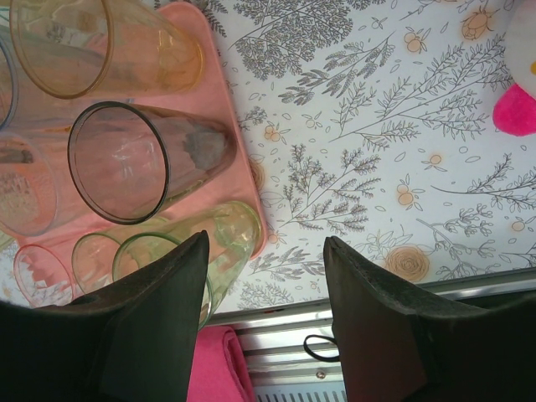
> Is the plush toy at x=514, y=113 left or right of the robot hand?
right
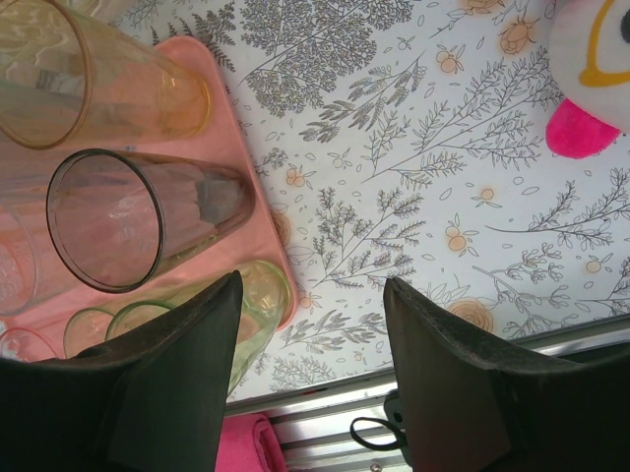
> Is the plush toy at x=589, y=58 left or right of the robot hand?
right
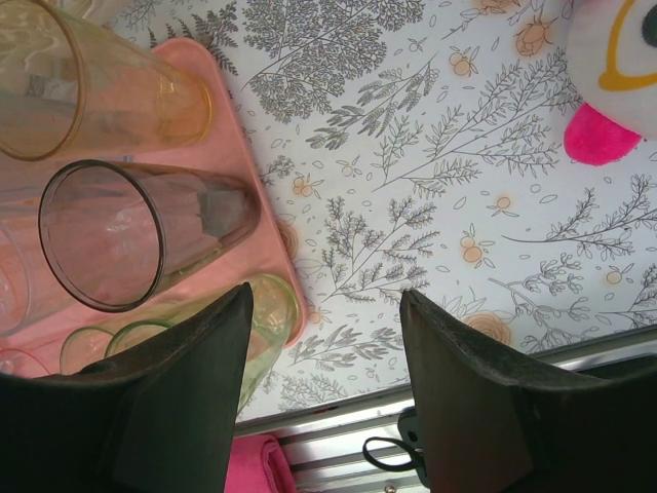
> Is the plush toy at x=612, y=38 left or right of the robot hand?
right
